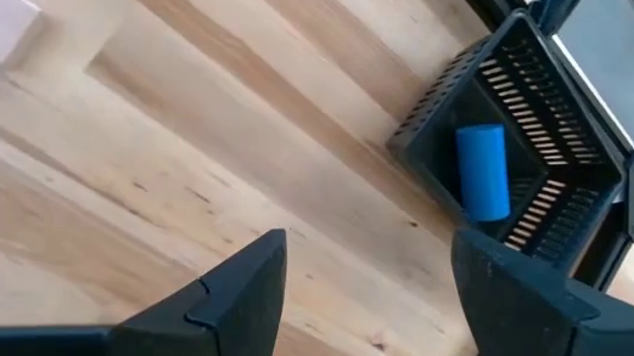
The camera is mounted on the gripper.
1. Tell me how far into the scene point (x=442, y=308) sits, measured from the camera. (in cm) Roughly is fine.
Around 30 centimetres
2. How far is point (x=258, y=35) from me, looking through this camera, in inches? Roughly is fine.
Around 9 inches
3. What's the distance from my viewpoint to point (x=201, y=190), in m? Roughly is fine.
Around 0.22 metres
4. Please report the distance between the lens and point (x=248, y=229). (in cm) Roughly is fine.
Around 23 centimetres
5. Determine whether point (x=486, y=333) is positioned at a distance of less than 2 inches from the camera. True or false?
False
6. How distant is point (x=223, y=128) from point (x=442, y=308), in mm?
Around 208 millimetres
